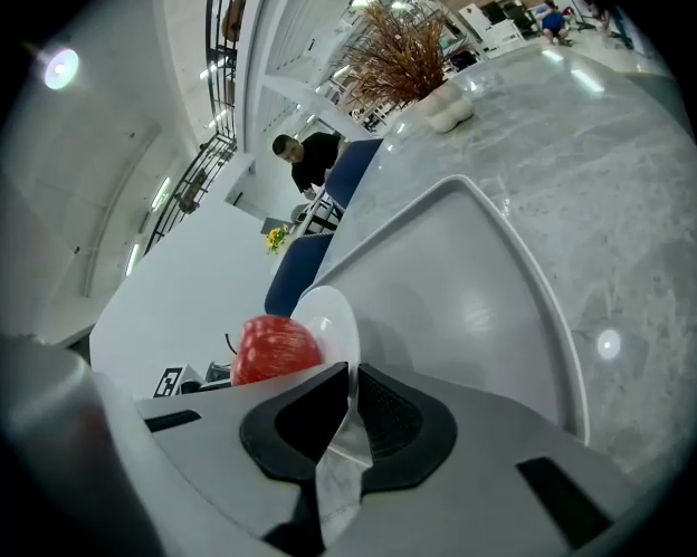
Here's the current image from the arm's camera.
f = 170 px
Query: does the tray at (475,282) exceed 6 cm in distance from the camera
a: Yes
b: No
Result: a
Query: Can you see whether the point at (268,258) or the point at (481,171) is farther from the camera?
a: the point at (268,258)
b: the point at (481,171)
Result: a
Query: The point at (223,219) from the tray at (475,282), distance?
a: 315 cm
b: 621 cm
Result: a
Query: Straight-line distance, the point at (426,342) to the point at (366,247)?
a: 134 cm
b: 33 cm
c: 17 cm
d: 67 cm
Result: c
